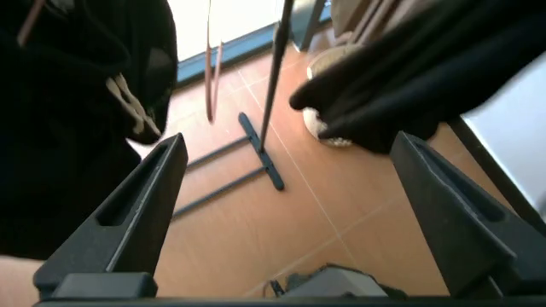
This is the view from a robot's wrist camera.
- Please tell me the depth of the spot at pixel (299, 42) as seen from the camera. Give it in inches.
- Approximately 54.3 in
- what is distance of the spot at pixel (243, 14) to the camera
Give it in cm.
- Approximately 128.5 cm
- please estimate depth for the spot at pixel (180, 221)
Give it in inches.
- Approximately 46.8 in
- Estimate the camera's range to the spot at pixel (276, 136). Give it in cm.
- Approximately 131.9 cm
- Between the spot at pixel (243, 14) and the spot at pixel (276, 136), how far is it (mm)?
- Approximately 589 mm
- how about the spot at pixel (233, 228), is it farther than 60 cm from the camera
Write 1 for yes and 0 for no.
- 1
